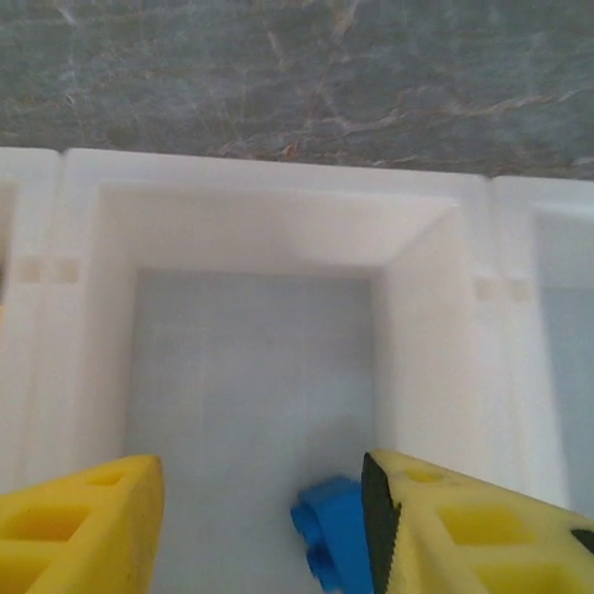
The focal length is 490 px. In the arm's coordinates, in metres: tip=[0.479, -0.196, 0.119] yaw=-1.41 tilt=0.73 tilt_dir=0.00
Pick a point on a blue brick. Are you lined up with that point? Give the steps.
Blue brick: at (333, 535)
Spot straight below the gripper: (224, 455)
Error right in the picture: about 0.033 m
Error up in the picture: about -0.024 m
Picture right, in the arm's axes = (cos(yaw), sin(yaw)) = (cos(-1.41), sin(-1.41)) = (0.160, -0.987)
Picture up, in the arm's axes = (-sin(yaw), cos(yaw)) = (0.987, 0.160)
Move = error right * picture right + error up * picture up = 0.033 * (0.160, -0.987) + (-0.024) * (0.987, 0.160) = (-0.018, -0.036) m
Goal = tip + move = (0.479, -0.196) + (-0.018, -0.036) = (0.461, -0.232) m
Distance to move = sqrt((-0.018)^2 + (-0.036)^2) = 0.040 m
Lined up (within 0.02 m)? 0.040 >= 0.02, so no
